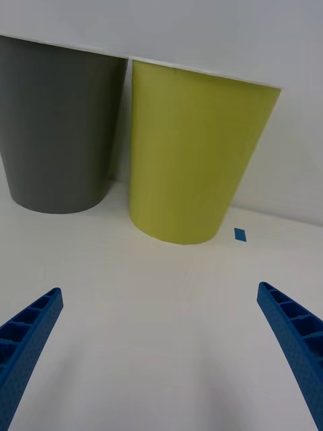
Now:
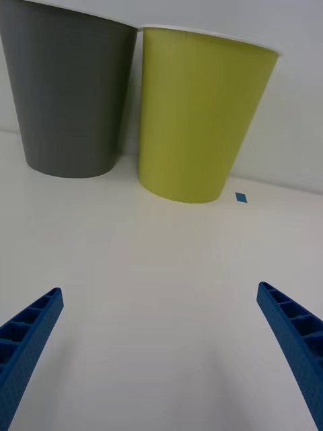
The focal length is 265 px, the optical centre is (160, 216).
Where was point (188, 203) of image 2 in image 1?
[182, 243]
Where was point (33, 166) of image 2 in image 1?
[18, 201]
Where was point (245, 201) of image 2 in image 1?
[244, 239]
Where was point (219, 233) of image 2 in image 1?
[213, 283]
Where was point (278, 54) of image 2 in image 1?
[280, 90]
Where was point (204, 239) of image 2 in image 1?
[195, 292]
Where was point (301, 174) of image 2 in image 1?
[306, 205]
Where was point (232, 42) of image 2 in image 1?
[227, 81]
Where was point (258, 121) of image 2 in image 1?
[259, 151]
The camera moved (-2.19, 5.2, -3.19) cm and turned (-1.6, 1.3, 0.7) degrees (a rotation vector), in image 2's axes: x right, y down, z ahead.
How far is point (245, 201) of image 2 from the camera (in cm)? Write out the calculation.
In image 1: (244, 239)
Lens distortion: small
Corrected for the turn = (244, 239) rotated by (1.6, -1.3, -0.7) degrees = (237, 230)
Disparity in y = 230 - 201 = 29 px
Pixels from centre = 230 - 216 = 14 px
Depth = (focal length * move down - pixels from centre * move ahead) / disparity = (265 * 5.2 - 14 * (-3.19)) / 29 = (1378 - (-44.66)) / 29 = 1422.66 / 29 = 49.1 cm
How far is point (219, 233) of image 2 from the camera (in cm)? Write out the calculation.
In image 1: (213, 283)
Lens distortion: small
Corrected for the turn = (213, 283) rotated by (1.6, -1.3, -0.7) degrees = (207, 274)
Disparity in y = 274 - 233 = 41 px
Pixels from centre = 274 - 216 = 58 px
Depth = (focal length * move down - pixels from centre * move ahead) / disparity = (265 * 5.2 - 58 * (-3.19)) / 41 = (1378 - (-185.02)) / 41 = 1563.02 / 41 = 38.1 cm
